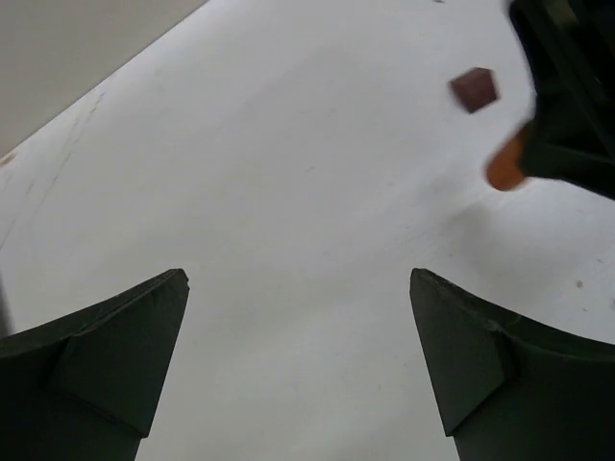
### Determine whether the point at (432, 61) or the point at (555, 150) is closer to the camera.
The point at (555, 150).

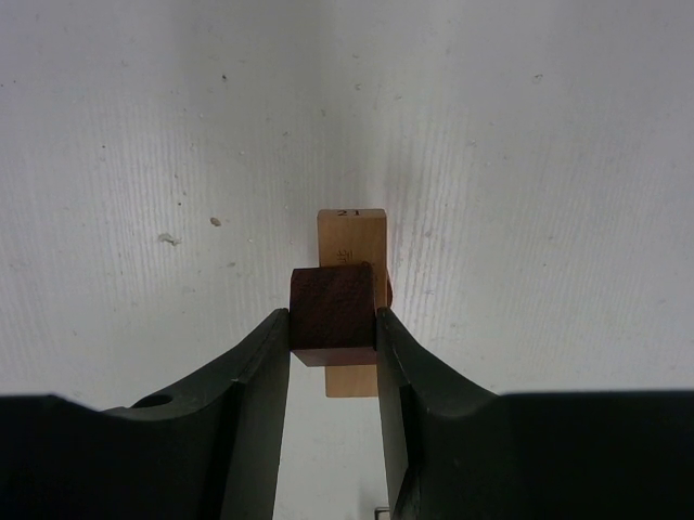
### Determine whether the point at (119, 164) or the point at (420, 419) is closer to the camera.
The point at (420, 419).

